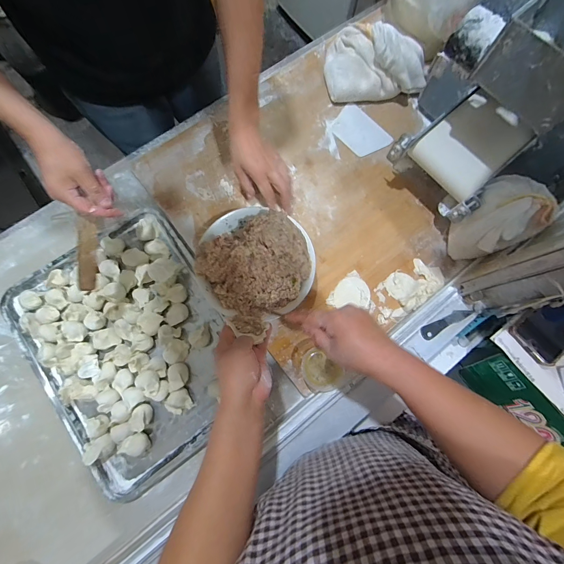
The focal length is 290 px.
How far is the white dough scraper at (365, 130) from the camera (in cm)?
62.1
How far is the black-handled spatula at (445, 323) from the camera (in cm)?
52.1
